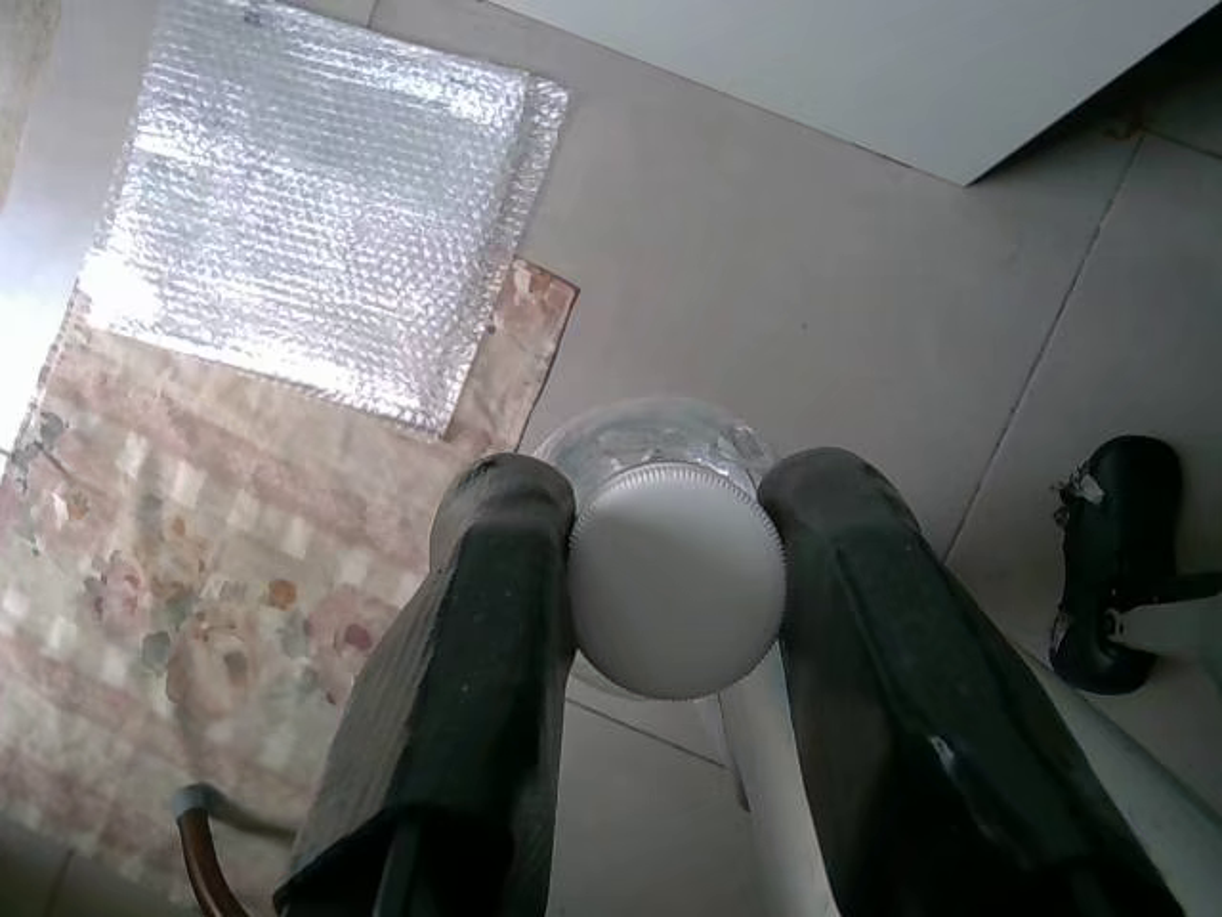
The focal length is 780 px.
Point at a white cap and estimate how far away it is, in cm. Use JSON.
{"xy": [676, 558], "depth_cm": 8.7}
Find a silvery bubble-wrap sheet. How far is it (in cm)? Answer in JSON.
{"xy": [329, 182], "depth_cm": 60.4}
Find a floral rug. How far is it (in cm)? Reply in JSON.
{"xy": [214, 530], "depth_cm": 66.3}
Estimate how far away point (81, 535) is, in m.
0.674
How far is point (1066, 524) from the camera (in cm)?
61.2
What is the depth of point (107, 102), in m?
0.614
